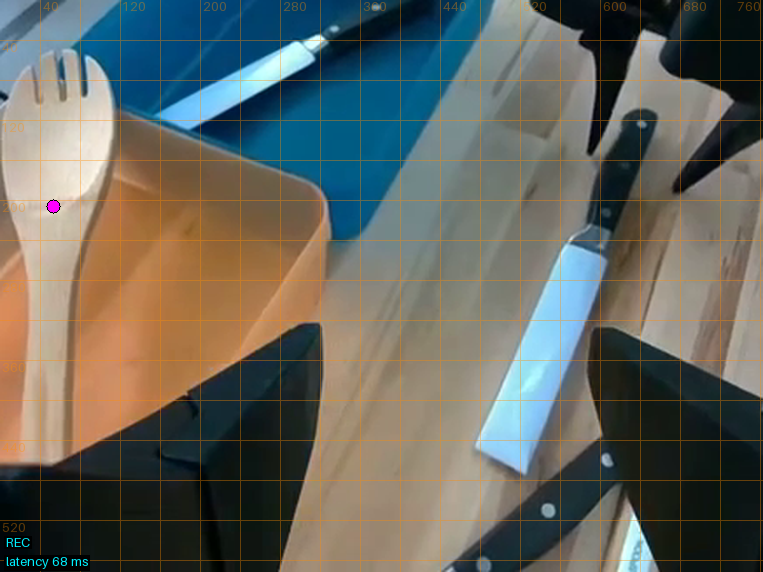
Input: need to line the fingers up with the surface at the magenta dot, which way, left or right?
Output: Left.
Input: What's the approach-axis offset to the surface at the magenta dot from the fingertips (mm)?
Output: Approximately 164 millimetres.
